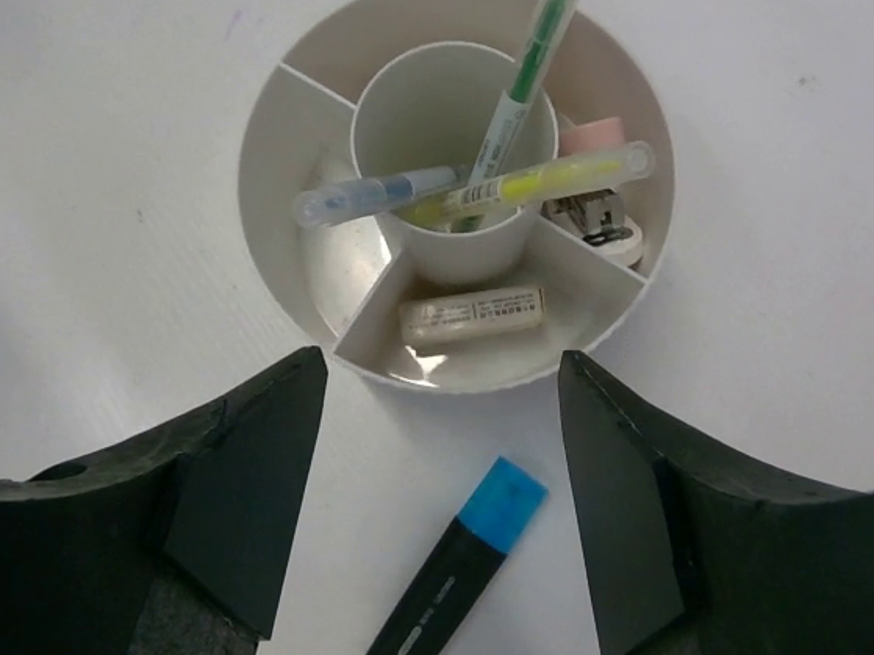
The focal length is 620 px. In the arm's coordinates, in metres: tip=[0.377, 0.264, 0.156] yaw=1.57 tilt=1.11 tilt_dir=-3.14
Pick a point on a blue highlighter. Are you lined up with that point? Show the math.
Blue highlighter: pixel (482, 535)
Spot straight below the gripper: (444, 379)
Gap right in the picture: about 0.014 m
Gap up in the picture: about -0.058 m
Picture right, in the arm's axes = (cos(yaw), sin(yaw)) = (cos(1.57), sin(1.57)) = (0.001, 1.000)
Picture up, in the arm's axes = (-sin(yaw), cos(yaw)) = (-1.000, 0.001)
Move = gap right * picture right + gap up * picture up = 0.014 * (0.001, 1.000) + (-0.058) * (-1.000, 0.001) = (0.058, 0.014) m
New position = tip + move = (0.377, 0.264) + (0.058, 0.014) = (0.435, 0.278) m
Length of the move = sqrt(0.058^2 + 0.014^2) = 0.060 m
Lined up (within 0.02 m)? 0.060 >= 0.02, so no
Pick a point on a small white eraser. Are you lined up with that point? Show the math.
Small white eraser: pixel (516, 308)
Spot straight below the gripper: (444, 379)
Gap right in the picture: about 0.026 m
Gap up in the picture: about 0.029 m
Picture right, in the arm's axes = (cos(yaw), sin(yaw)) = (cos(1.57), sin(1.57)) = (0.001, 1.000)
Picture up, in the arm's axes = (-sin(yaw), cos(yaw)) = (-1.000, 0.001)
Move = gap right * picture right + gap up * picture up = 0.026 * (0.001, 1.000) + 0.029 * (-1.000, 0.001) = (-0.029, 0.026) m
New position = tip + move = (0.377, 0.264) + (-0.029, 0.026) = (0.348, 0.290) m
Length of the move = sqrt((-0.029)^2 + 0.026^2) = 0.039 m
Lined up (within 0.02 m)? 0.039 >= 0.02, so no
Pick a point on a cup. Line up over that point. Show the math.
Cup: pixel (426, 108)
Spot straight below the gripper: (444, 379)
Gap right in the picture: about -0.007 m
Gap up in the picture: about 0.088 m
Picture right, in the arm's axes = (cos(yaw), sin(yaw)) = (cos(1.57), sin(1.57)) = (0.001, 1.000)
Picture up, in the arm's axes = (-sin(yaw), cos(yaw)) = (-1.000, 0.001)
Move = gap right * picture right + gap up * picture up = -0.007 * (0.001, 1.000) + 0.088 * (-1.000, 0.001) = (-0.088, -0.007) m
New position = tip + move = (0.377, 0.264) + (-0.088, -0.007) = (0.289, 0.257) m
Length of the move = sqrt((-0.088)^2 + (-0.007)^2) = 0.088 m
Lined up already (within 0.02 m)? 0.088 >= 0.02, so no
